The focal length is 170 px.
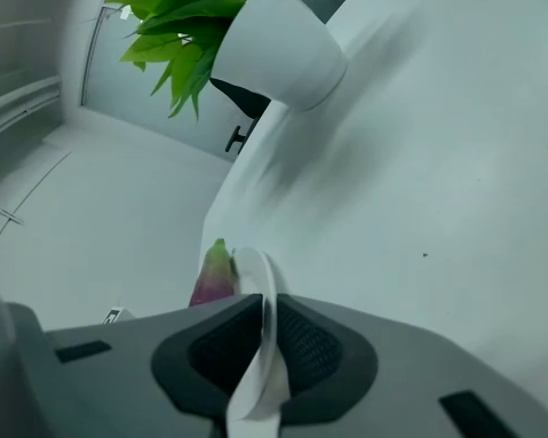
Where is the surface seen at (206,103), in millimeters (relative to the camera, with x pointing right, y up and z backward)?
(-683, 1173, -1482)

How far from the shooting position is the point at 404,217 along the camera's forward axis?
63 millimetres

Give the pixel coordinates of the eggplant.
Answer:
(211, 277)

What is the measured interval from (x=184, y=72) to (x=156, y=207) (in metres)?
1.628

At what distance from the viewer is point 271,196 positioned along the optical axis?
168 millimetres

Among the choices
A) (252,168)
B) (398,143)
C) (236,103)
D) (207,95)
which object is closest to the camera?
(398,143)

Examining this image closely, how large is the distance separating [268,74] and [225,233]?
0.703 ft

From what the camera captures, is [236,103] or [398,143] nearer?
[398,143]

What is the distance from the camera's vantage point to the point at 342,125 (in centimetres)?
10.9

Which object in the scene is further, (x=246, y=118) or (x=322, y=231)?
(x=246, y=118)

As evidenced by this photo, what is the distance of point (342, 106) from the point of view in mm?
113

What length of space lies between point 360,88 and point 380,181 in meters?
0.080

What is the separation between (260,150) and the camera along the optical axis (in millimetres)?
236

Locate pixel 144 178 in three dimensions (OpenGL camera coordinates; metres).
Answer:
(-1.292, 0.395, -1.458)

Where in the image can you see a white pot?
(277,44)

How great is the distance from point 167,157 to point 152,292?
1503 mm

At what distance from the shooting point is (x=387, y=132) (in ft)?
0.256

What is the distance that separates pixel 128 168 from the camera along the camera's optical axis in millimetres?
1396

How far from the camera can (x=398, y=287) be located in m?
0.058
